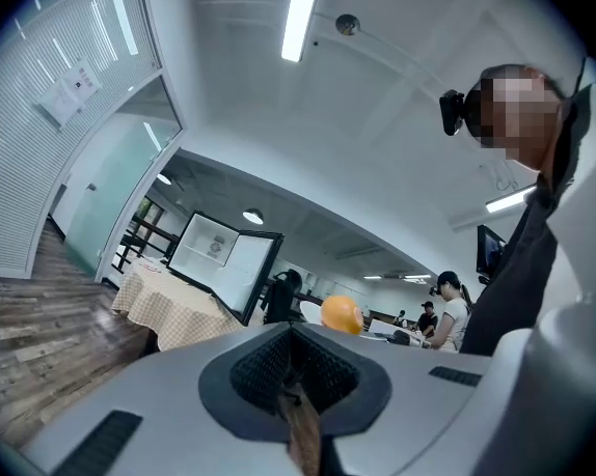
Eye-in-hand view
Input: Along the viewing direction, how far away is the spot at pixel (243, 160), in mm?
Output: about 2046 mm
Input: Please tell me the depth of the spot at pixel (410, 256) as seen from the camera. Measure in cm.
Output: about 234.0 cm
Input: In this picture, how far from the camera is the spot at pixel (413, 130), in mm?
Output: about 1902 mm
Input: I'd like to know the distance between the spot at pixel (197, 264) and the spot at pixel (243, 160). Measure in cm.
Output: about 163.2 cm
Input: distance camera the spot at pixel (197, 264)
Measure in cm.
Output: about 112.4 cm
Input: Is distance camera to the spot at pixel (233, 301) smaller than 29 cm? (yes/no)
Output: no
